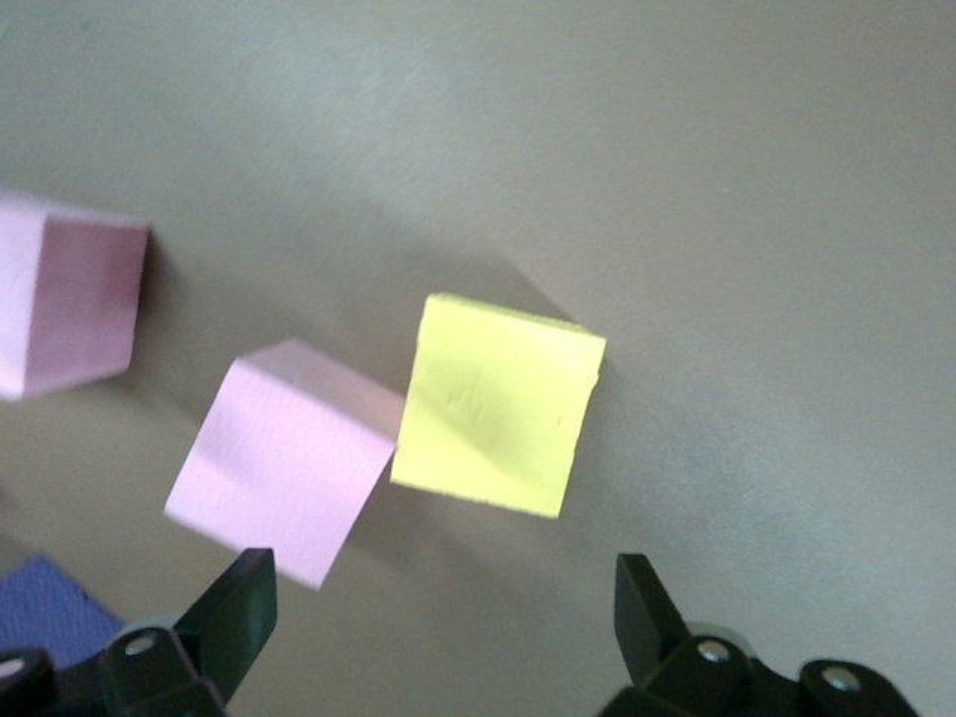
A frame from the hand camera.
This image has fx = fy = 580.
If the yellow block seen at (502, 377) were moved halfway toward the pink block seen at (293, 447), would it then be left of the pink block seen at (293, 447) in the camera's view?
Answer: No
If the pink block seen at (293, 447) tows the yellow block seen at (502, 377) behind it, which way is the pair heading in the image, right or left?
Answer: Left
